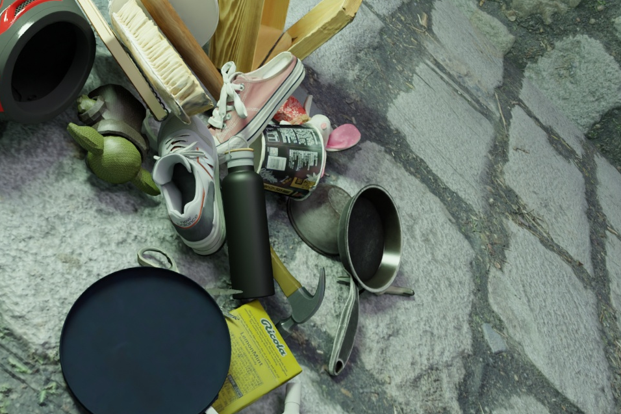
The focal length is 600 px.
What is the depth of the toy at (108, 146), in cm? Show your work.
Opposite edges: (113, 84), (113, 184)
True size across the line of sight ≈ 14.3 cm
Size in the image = 184 − 84 = 100 px
Distance = focal length × true size ÷ size in the image = 600 × 14.3 ÷ 100 = 85.8 cm
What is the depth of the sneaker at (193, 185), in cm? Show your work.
Opposite edges: (191, 117), (206, 255)
True size across the line of sight ≈ 19.8 cm
Size in the image = √((206 − 191)² + (255 − 117)²) = 139 px
Distance = focal length × true size ÷ size in the image = 600 × 19.8 ÷ 139 = 85.5 cm
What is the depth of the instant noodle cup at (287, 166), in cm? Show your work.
Opposite edges: (254, 161), (325, 161)
True size across the line of sight ≈ 12.2 cm
Size in the image = 325 − 254 = 71 px
Distance = focal length × true size ÷ size in the image = 600 × 12.2 ÷ 71 = 103.1 cm
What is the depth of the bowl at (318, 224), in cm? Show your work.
Opposite edges: (324, 183), (324, 255)
True size across the line of sight ≈ 13.0 cm
Size in the image = 255 − 183 = 72 px
Distance = focal length × true size ÷ size in the image = 600 × 13.0 ÷ 72 = 108.3 cm
